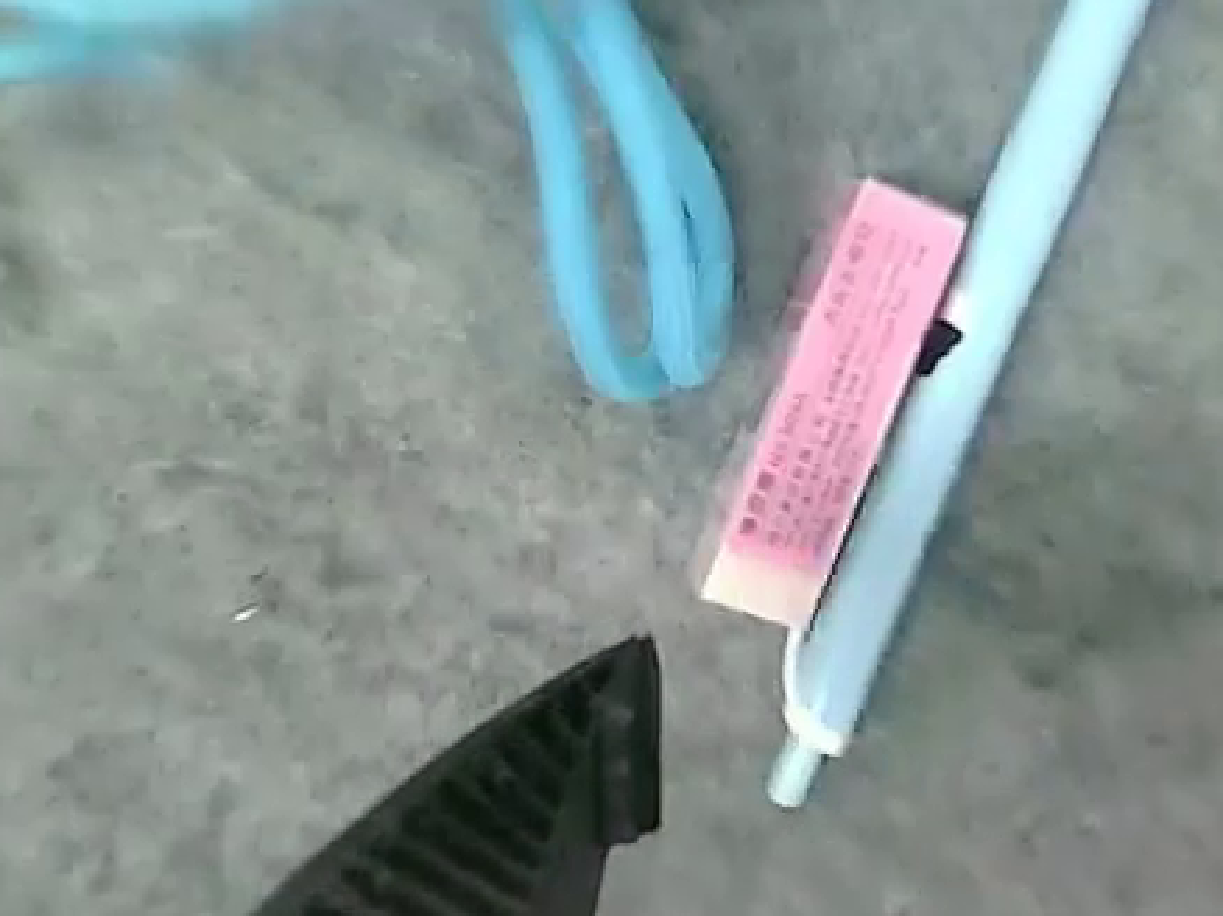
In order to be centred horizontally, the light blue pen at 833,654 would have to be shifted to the left.
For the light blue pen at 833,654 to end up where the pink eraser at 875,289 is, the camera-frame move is 0.2 inches right, 1.9 inches up and 0.5 inches back.
